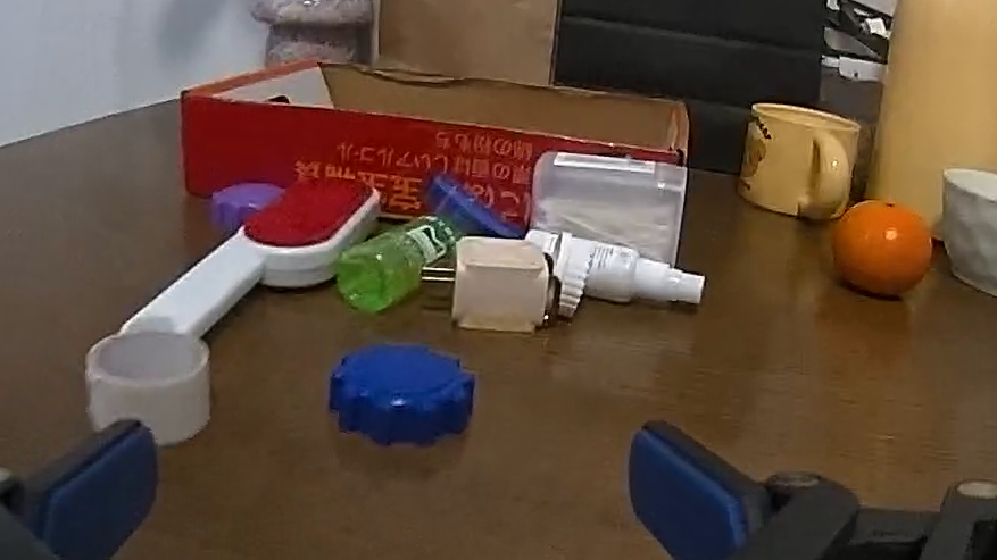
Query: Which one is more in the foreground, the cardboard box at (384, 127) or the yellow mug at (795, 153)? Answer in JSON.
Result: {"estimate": "cardboard box"}
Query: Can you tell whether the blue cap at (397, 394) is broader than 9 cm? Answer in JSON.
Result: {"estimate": false}
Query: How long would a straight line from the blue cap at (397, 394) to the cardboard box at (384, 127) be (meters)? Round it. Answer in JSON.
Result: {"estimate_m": 0.25}
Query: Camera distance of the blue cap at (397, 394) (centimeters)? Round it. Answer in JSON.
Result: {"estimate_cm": 30}
